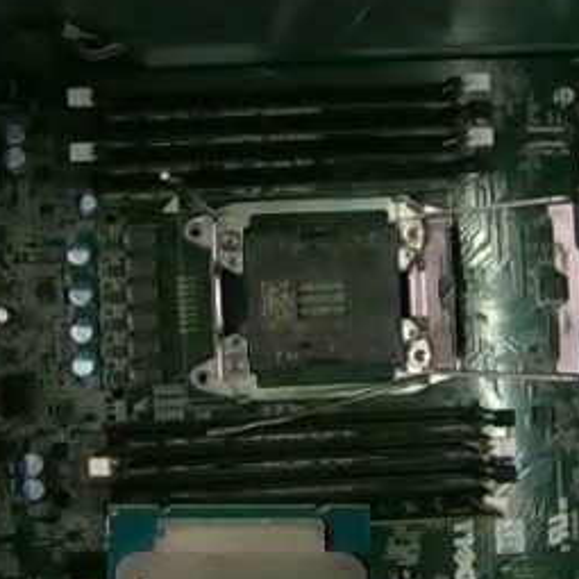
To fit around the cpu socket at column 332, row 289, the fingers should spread 90 mm.
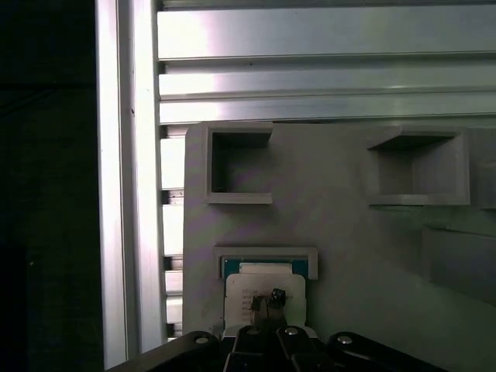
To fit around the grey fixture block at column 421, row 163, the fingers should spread 48 mm.
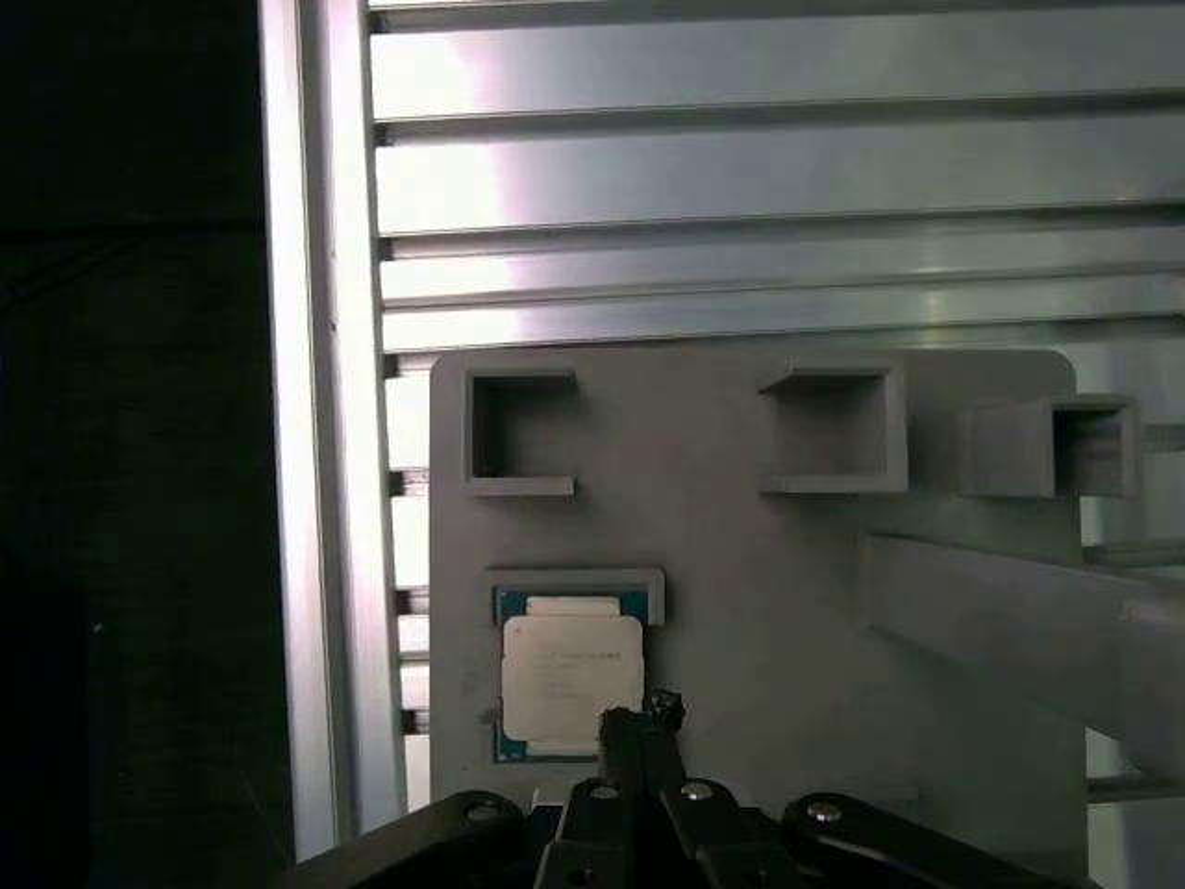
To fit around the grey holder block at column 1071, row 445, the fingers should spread 28 mm.
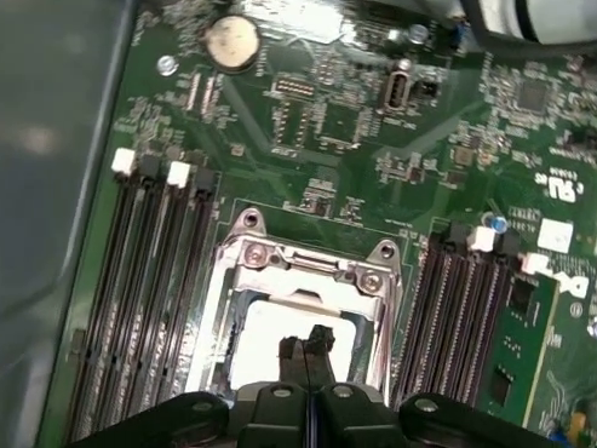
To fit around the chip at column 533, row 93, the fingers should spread 12 mm.
